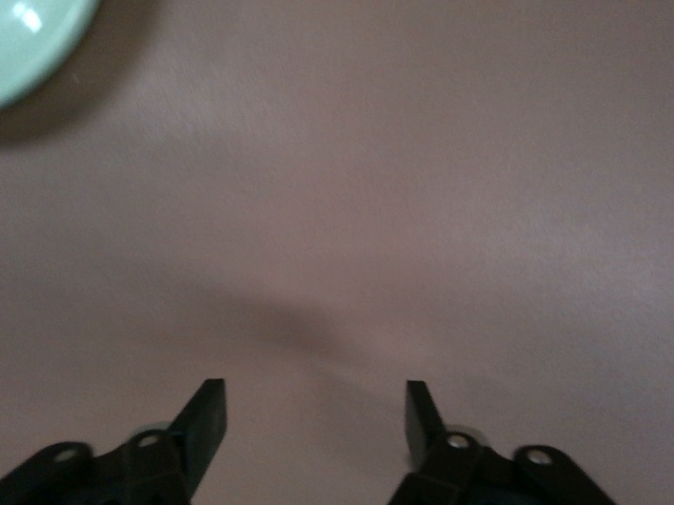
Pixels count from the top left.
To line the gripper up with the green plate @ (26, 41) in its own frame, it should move 12.8 cm left and 15.5 cm up.
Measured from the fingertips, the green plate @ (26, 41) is 20.3 cm away.
